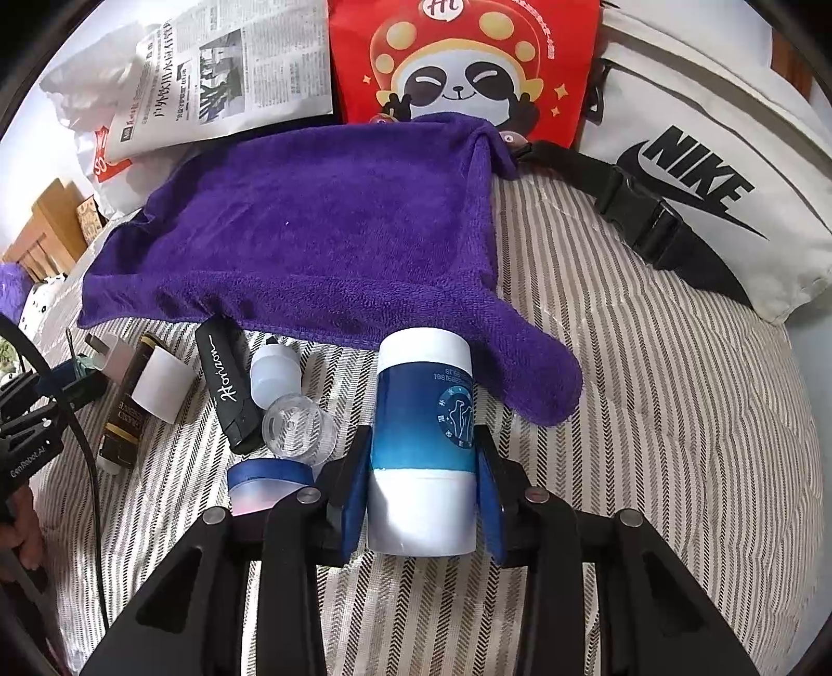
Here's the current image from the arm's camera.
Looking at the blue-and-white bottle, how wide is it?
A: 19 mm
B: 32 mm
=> B
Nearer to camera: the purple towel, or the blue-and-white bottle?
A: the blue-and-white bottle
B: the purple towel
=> A
